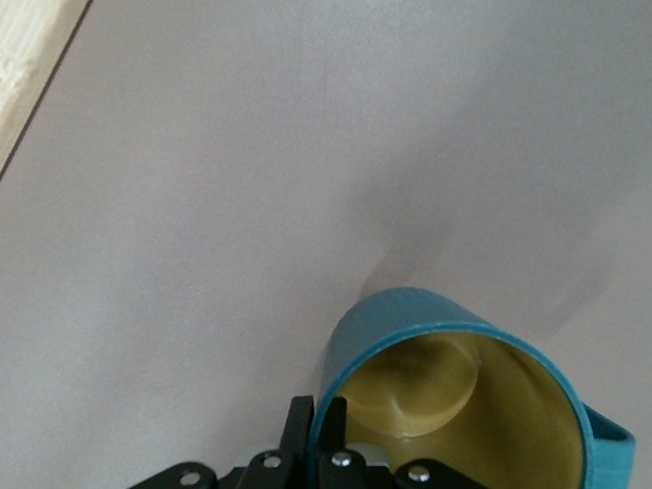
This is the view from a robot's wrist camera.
Question: Find the distance between the teal cup at [467, 406] and the camera.
Answer: It's roughly 207 mm from the lens.

Question: distance from camera to the surface at [59, 239]?
Answer: Estimated at 257 mm.

Question: the depth at the surface at [98, 420]?
Answer: About 274 mm from the camera.

Question: For the surface at [351, 447] and the surface at [90, 208], whose distance to the camera is larger?
Answer: The more distant is the surface at [90, 208].

Question: Give me the depth of the surface at [294, 154].
Answer: Looks like 244 mm.

Question: What depth does the camera see the surface at [4, 210] at?
Answer: Close to 255 mm.

